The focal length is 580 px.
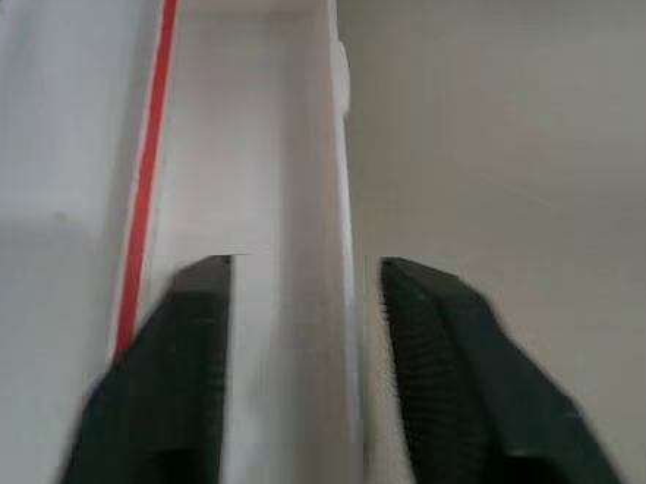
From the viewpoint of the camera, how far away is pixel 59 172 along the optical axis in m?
0.13

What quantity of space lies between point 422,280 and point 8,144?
4.08 inches

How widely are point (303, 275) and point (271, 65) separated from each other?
6.0 cm

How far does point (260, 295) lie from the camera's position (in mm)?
122

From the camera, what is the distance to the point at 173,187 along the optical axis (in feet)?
0.43

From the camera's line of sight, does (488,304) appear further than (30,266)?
No

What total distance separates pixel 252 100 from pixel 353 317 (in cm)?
6.4

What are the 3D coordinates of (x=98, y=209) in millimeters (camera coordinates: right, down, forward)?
(-51, -7, 127)

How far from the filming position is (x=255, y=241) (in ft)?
0.41

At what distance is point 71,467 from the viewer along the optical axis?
6.3 cm

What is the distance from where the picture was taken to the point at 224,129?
14.0 centimetres

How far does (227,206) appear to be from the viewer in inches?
5.13

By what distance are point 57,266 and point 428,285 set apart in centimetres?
8.0

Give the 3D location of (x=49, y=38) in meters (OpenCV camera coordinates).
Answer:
(-0.069, -0.051, 0.139)

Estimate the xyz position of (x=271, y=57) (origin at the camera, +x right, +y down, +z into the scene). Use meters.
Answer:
(-0.014, -0.048, 0.151)

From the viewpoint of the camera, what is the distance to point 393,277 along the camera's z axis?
3.92 inches

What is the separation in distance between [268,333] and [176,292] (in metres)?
0.03

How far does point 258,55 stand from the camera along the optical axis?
151 millimetres
